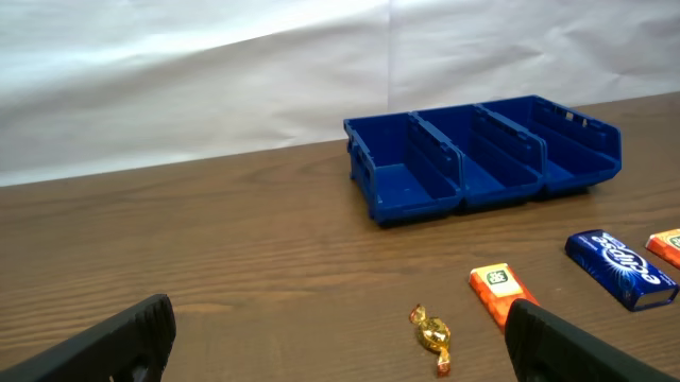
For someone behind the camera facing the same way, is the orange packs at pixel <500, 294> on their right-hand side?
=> yes
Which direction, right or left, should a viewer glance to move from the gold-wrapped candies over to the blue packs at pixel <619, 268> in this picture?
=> right
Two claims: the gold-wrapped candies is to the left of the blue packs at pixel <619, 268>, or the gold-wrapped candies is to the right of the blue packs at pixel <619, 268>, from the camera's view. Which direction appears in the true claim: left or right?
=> left
